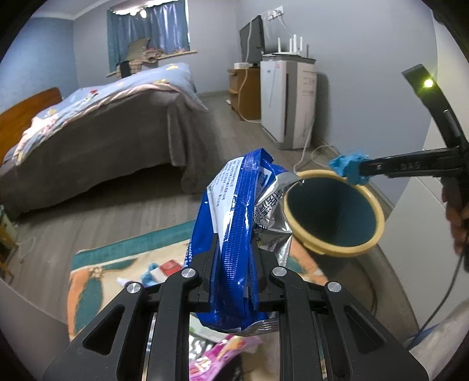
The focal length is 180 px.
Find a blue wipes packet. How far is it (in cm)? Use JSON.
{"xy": [240, 205], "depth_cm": 12.3}
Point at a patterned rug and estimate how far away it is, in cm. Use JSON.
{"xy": [96, 269], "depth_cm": 27.8}
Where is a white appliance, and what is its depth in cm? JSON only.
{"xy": [289, 78], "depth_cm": 81.7}
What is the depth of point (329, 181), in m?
0.450
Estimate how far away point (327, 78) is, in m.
0.803
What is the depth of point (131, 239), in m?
0.340
